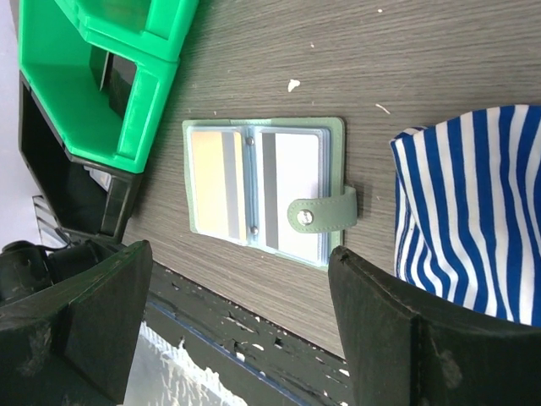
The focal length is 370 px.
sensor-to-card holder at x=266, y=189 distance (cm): 26.5
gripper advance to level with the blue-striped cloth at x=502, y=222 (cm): 0.8
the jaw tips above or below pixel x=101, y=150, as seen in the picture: below
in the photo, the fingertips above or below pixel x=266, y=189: below
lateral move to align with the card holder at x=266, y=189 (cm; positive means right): 1.8
